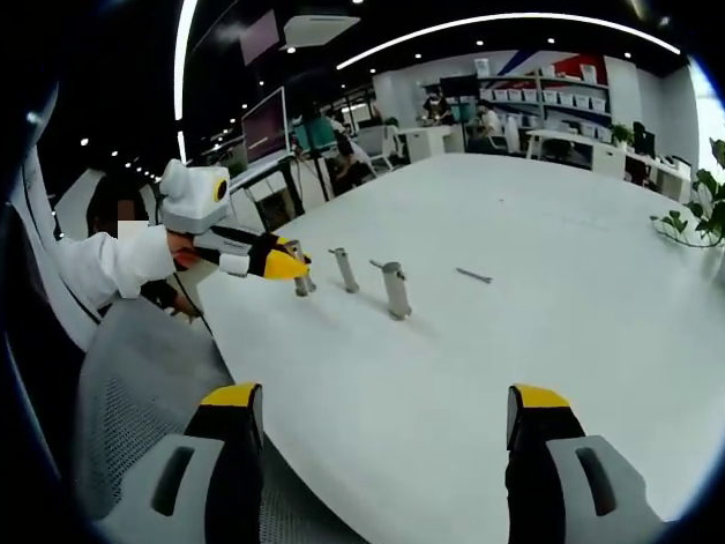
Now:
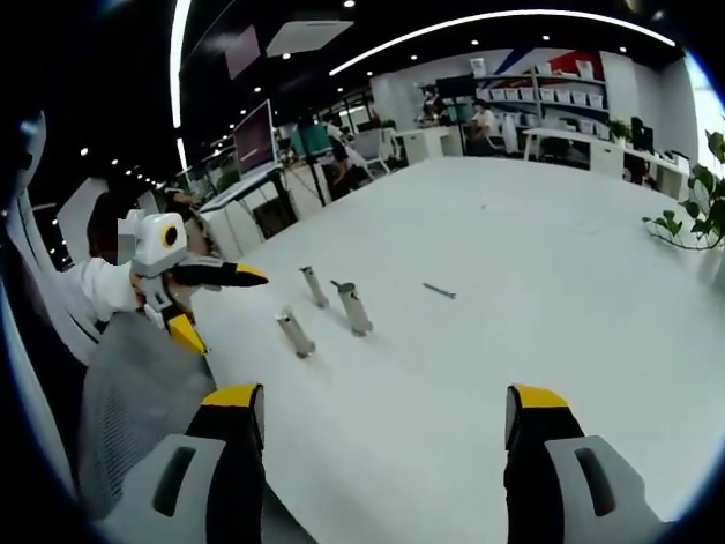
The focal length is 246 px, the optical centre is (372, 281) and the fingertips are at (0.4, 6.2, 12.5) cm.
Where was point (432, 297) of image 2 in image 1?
[467, 281]
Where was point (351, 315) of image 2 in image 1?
[392, 297]
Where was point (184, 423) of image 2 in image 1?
[185, 419]
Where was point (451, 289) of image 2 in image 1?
[486, 274]
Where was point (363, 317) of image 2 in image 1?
[403, 300]
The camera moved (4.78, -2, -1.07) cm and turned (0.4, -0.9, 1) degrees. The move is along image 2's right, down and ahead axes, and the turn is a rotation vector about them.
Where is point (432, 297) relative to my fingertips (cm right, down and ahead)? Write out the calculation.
Same point in image 1: (467, 281)
Lens distortion: too large to triangulate
Depth ≈ 30.5 cm
Right of the camera ≈ 7.7 cm
Down from the camera ≈ 2.1 cm
From the fingertips = (right, down, depth) − fingertips = (7.7, 2.1, 30.5) − (0.4, 6.2, 12.5) = (7.3, -4.1, 18.0) cm
Between the fingers? no
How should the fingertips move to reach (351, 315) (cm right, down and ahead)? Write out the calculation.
Same point in image 1: (392, 297)
Lens distortion: small
Corrected for the turn = (392, 297) rotated by (-0.4, 0.9, -1) degrees = (396, 298)
Disparity in x = 396 − 351 = 45 px
Pixels from centre = 396 − 372 = 24 px
Depth = (focal length × move right − pixels from centre × move ahead) / disparity = (246 × 4.78 − 24 × (-1.07)) / 45 = (1175.88 − (-25.68)) / 45 = 1201.56 / 45 = 26.7 cm
Right of the camera ≈ -2.3 cm
Down from the camera ≈ 3.9 cm
From the fingertips = (right, down, depth) − fingertips = (-2.3, 3.9, 26.7) − (0.4, 6.2, 12.5) = (-2.7, -2.3, 14.2) cm
Between the fingers? no
